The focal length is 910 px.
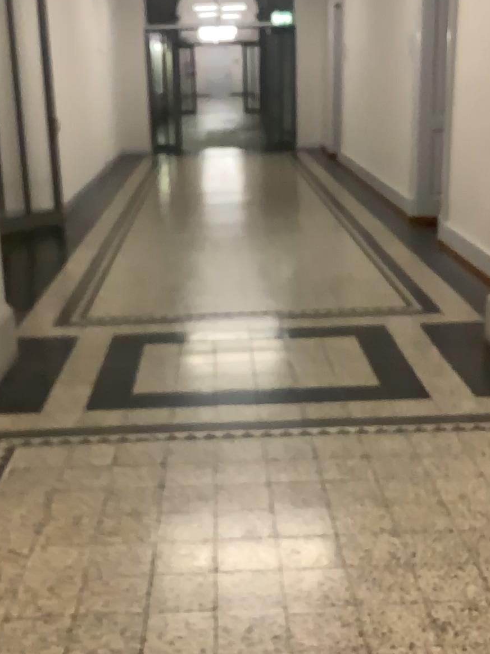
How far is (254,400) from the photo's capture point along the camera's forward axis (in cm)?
427

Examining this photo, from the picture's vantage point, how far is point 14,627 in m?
2.57

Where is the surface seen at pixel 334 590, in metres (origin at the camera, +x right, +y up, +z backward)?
(0.27, -0.78, -2.73)

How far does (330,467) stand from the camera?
356 centimetres

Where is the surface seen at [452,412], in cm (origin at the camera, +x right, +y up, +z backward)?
(92, -38, -404)

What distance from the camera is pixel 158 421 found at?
4070mm

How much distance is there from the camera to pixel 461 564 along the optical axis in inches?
112

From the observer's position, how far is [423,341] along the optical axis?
4.97 metres

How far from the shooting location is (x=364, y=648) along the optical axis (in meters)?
2.46

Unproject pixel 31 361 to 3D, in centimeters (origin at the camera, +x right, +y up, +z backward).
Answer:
(-114, -19, -485)

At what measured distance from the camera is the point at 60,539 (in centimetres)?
306

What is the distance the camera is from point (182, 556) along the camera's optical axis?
2943 millimetres
